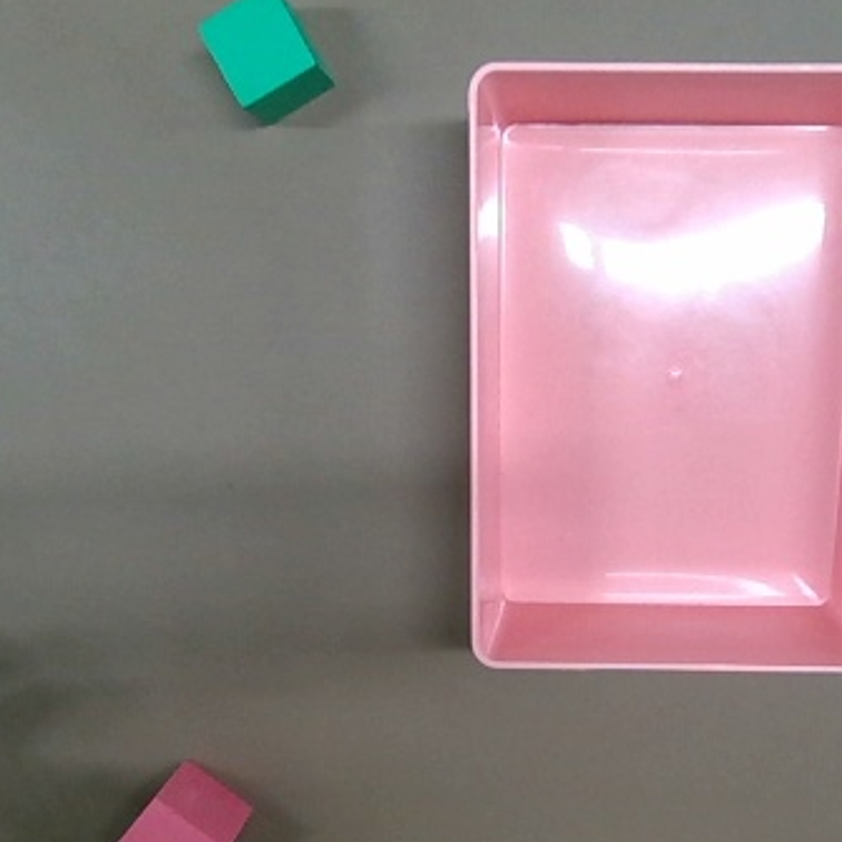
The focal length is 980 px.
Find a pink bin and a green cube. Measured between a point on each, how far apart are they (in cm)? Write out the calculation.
Pink bin: at (702, 240), depth ~ 59.5 cm
Green cube: at (260, 46), depth ~ 53.0 cm
Gap across the image ~ 26.8 cm
Depth gap = 59.5 - 53.0 = 6.5 cm
Total distance = sqrt(gap across the image**2 + depth gap**2) = sqrt(26.8**2 + 6.5**2) = 27.6 cm
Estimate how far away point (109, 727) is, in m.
0.69
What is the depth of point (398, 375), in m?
0.62
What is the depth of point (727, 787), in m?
0.69
